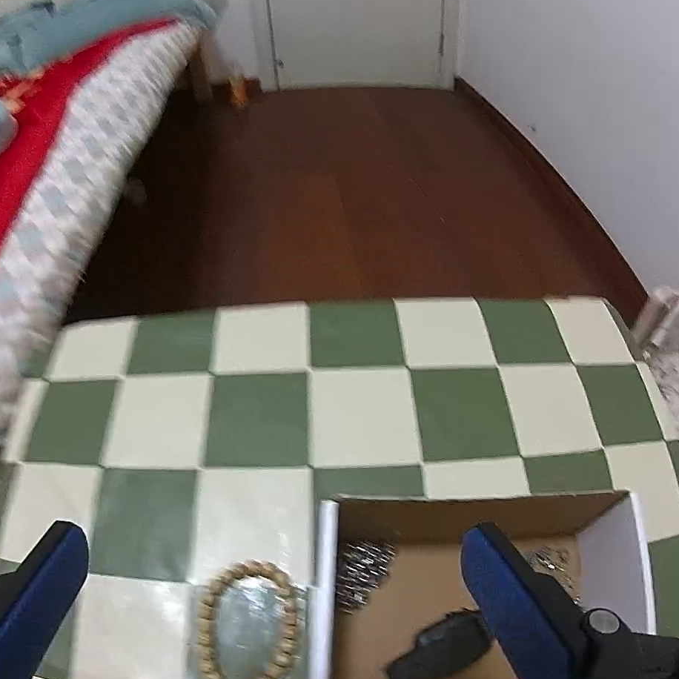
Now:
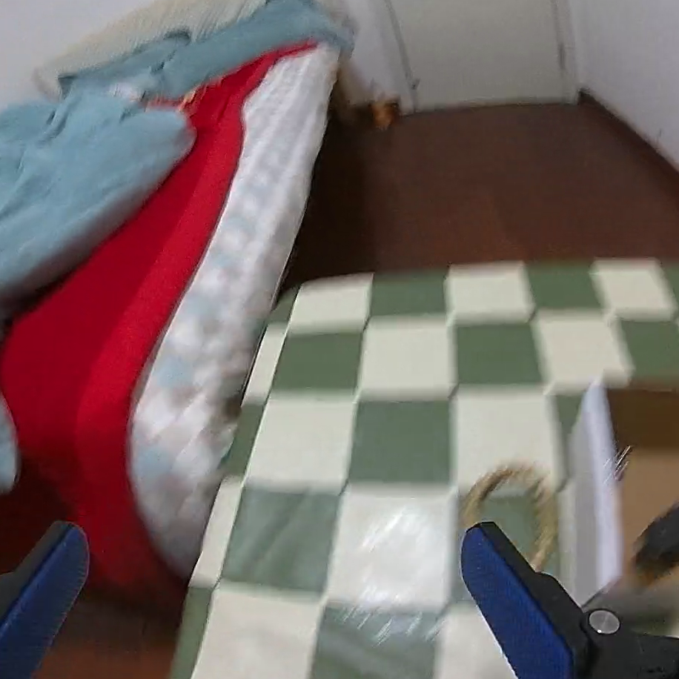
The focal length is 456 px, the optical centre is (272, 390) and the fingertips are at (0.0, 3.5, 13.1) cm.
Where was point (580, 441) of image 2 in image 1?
[321, 554]
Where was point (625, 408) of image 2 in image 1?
[382, 517]
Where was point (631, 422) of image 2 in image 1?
[393, 527]
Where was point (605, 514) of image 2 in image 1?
[318, 654]
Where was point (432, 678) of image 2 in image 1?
out of view
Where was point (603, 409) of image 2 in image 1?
[331, 529]
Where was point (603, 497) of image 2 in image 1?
[319, 631]
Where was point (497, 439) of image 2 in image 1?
[242, 527]
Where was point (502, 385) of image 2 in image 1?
[260, 459]
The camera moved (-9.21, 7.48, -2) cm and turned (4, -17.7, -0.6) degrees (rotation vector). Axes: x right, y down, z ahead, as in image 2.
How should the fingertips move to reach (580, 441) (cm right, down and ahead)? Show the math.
In image 1: (321, 554)
Lens distortion: large, but it mostly cancels out here
Without the rotation = (321, 554) rotated by (-4, 17.7, 0.6) degrees = (475, 609)
Parallax in y = 609 - 441 = 168 px
Pixels from centre = 609 - 390 = 219 px
Depth = (focal length * move down - pixels from centre * move ahead) / parallax = (456 * 7.48 - 219 * (-2)) / 168 = (3410.88 - (-438)) / 168 = 3848.88 / 168 = 22.9 cm
Right of the camera ~ 18.6 cm
Down from the camera ~ 3.0 cm
From the fingertips = (right, down, depth) - fingertips = (18.6, 3.0, 22.9) - (0.0, 3.5, 13.1) = (18.6, -0.5, 9.8) cm
Would closing now pinch that exact spot? no
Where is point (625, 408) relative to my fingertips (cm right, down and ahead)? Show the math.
In image 1: (382, 517)
Lens distortion: large, but it mostly cancels out here
Without the rotation = (382, 517) rotated by (-4, 17.7, 0.6) degrees = (552, 575)
Parallax in y = 575 - 408 = 167 px
Pixels from centre = 575 - 390 = 185 px
Depth = (focal length * move down - pixels from centre * move ahead) / parallax = (456 * 7.48 - 185 * (-2)) / 167 = (3410.88 - (-370)) / 167 = 3780.88 / 167 = 22.6 cm
Right of the camera ~ 22.5 cm
Down from the camera ~ 1.1 cm
From the fingertips = (right, down, depth) - fingertips = (22.5, 1.1, 22.6) - (0.0, 3.5, 13.1) = (22.5, -2.4, 9.5) cm
Would closing now pinch that exact spot? no
